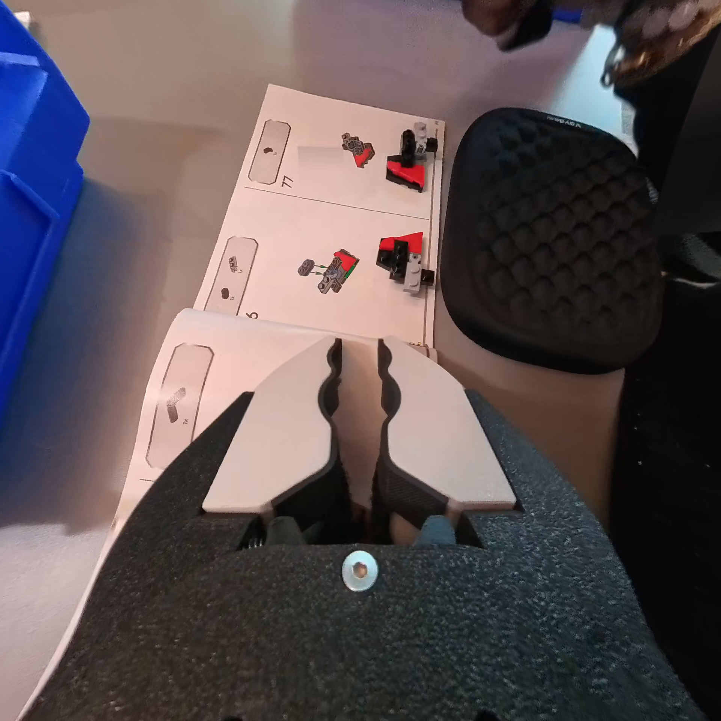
- distance from camera to pixel 197,525: 6 cm.
- distance from camera to pixel 225,402: 13 cm.
- distance from camera to pixel 270,32: 23 cm.
- distance from camera to pixel 461,257: 17 cm.
- distance from camera to pixel 497,344: 16 cm.
- distance from camera to pixel 281,106: 21 cm.
- viewer distance to pixel 116,68: 20 cm.
